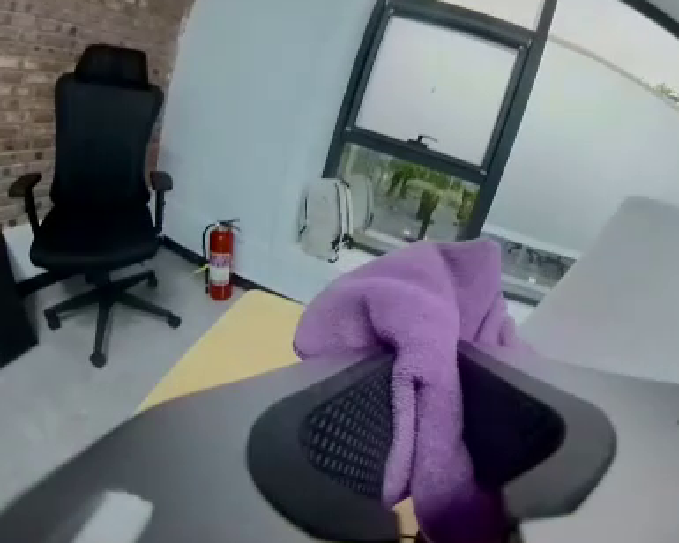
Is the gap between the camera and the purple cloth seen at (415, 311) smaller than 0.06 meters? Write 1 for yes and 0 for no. 0
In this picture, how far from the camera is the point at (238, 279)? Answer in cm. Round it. 171 centimeters
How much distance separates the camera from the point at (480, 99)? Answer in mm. 1078 millimeters
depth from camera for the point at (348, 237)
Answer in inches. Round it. 59 inches
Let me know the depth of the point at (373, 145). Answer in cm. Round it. 137 centimeters
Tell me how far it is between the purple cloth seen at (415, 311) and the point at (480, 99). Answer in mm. 1508 millimeters
